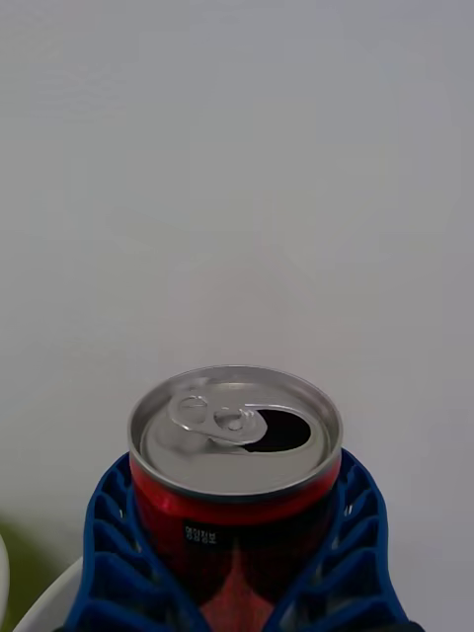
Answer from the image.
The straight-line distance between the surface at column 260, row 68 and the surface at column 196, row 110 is 0.033m.
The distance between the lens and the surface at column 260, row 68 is 0.168m.
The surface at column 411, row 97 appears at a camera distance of 0.171m.
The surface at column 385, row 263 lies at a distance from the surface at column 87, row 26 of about 0.173m.
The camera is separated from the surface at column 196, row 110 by 0.174m.
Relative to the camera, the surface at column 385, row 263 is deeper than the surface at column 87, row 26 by 0.035m.
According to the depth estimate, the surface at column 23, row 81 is 0.171m from the camera.
